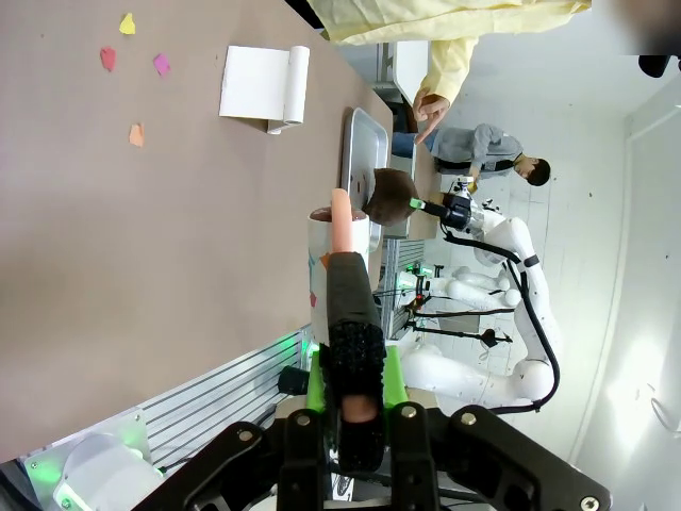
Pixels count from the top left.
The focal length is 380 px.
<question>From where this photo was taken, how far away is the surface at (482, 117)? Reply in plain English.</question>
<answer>From the lens, the surface at (482, 117) is about 3604 mm away.</answer>
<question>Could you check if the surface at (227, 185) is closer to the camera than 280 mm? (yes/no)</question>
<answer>No.</answer>
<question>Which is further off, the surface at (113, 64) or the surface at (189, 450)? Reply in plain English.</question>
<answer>In terms of distance to the camera, between the surface at (113, 64) and the surface at (189, 450) the larger belongs to the surface at (189, 450).</answer>
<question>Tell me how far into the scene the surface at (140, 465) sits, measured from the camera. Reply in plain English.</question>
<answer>Looking through the camera, the surface at (140, 465) is about 451 mm away.</answer>
